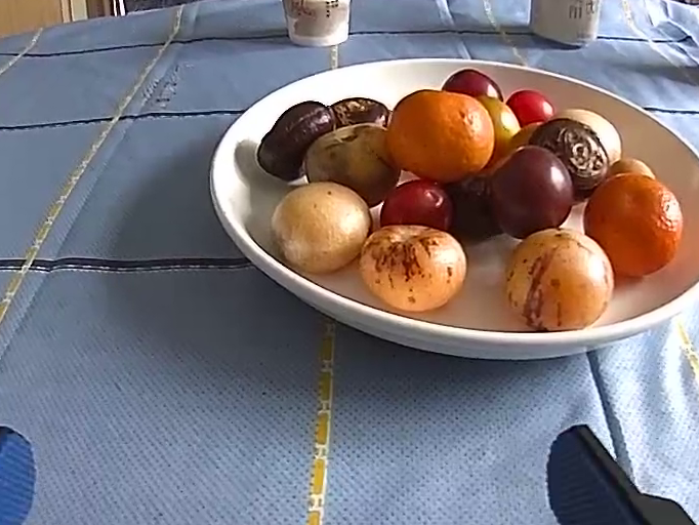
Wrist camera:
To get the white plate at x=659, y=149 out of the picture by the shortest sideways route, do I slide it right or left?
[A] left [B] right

[B]

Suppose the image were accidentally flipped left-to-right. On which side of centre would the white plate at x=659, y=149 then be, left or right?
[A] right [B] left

[B]

